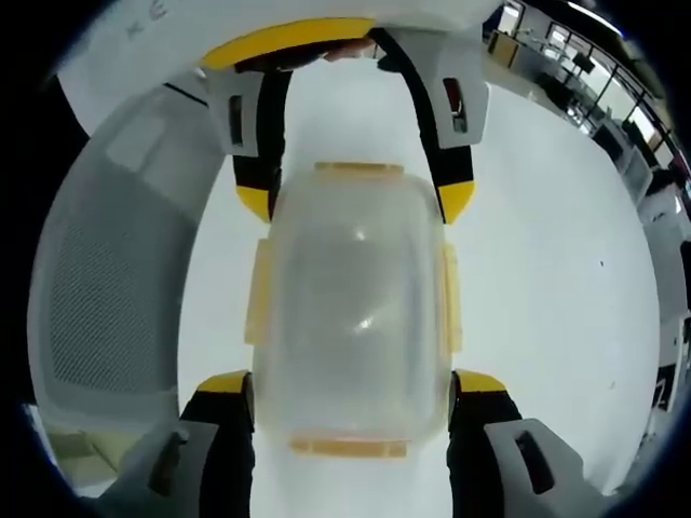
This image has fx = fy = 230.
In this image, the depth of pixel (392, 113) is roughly 28.1 cm.
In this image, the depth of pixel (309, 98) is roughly 30.1 cm.
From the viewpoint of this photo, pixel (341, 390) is 12.3 cm away.
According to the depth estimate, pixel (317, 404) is 12.0 cm from the camera.
